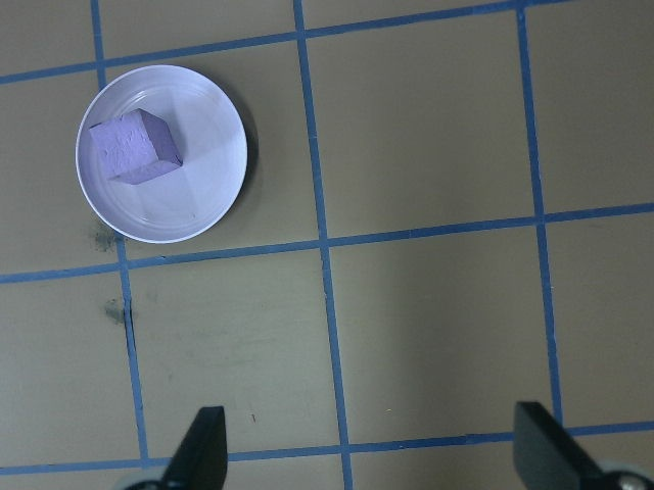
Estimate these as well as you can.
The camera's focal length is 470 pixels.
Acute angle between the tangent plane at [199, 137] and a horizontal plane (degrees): 1
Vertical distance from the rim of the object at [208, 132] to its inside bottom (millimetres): 22
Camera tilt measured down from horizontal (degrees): 85
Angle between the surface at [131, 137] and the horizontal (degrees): 1
